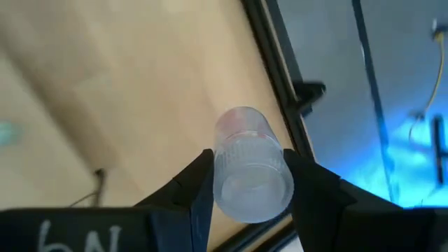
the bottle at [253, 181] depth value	84mm
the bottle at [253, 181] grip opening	28mm
